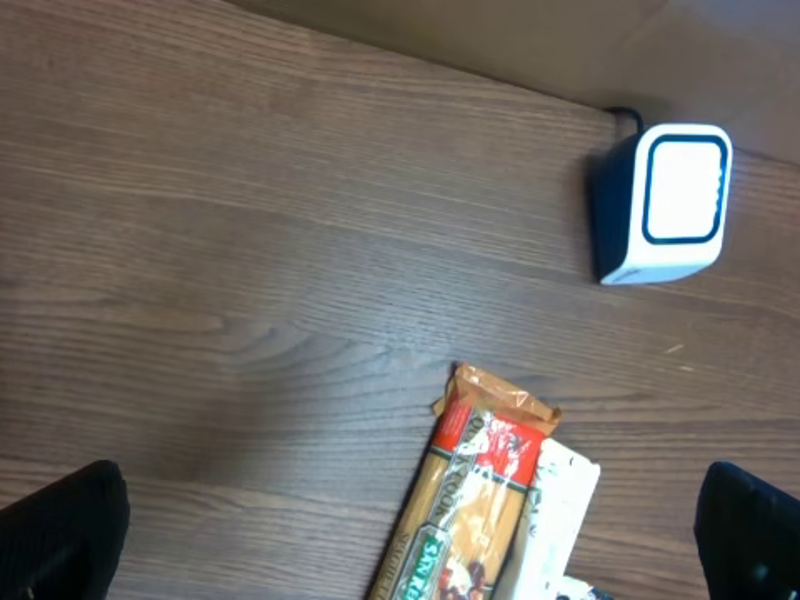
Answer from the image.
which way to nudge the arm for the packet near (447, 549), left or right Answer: right
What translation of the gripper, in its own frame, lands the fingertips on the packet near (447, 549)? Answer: right by 3.2cm, down by 26.8cm, forward by 20.8cm
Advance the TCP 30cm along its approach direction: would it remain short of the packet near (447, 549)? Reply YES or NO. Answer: NO
